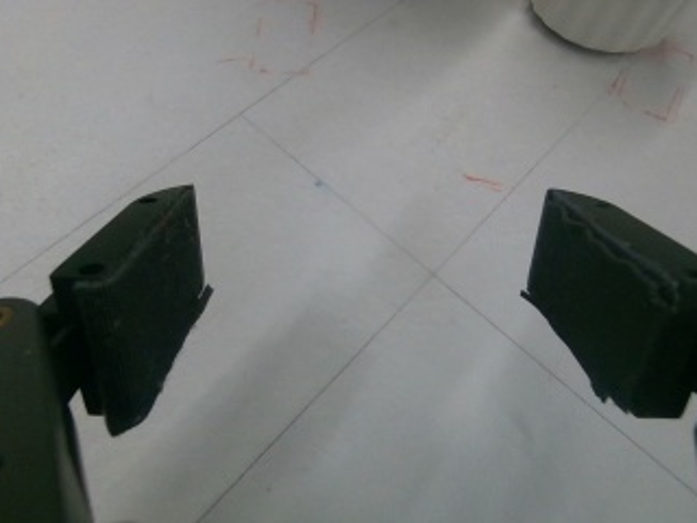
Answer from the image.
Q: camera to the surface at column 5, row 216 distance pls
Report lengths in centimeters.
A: 14.9 centimeters or so.
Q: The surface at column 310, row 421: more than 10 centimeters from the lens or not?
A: Yes
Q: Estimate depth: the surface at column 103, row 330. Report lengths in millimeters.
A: Maybe 73 millimeters.
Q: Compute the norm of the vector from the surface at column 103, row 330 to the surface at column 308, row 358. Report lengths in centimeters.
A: Straight line: 7.1 centimeters.
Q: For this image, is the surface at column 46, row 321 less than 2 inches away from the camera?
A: No
